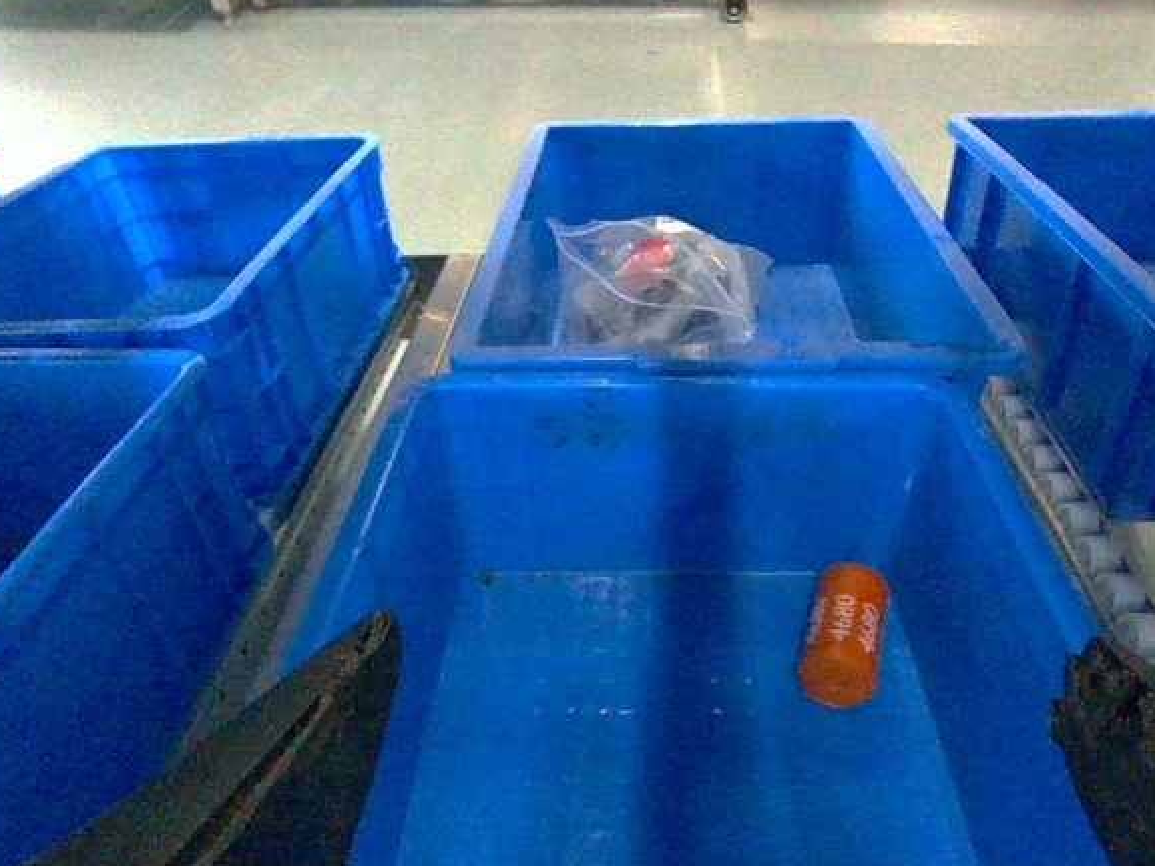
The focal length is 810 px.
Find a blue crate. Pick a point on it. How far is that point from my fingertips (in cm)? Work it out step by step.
Where the fingertips would meet: at (701, 629), depth ≈ 10.1 cm
Blue crate: at (870, 290), depth ≈ 75.9 cm
Ahead = object depth − fingertip depth = 75.9 − 10.1 = 65.8 cm
Right of the fingertips ≈ 21.9 cm
Down from the fingertips ≈ -17.2 cm
Distance = √(ahead² + right² + down²) = √(65.8² + 21.9² + (-17.2)²) = 71.4 cm
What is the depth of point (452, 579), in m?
0.521
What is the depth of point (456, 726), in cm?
47.3
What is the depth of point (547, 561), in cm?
55.2
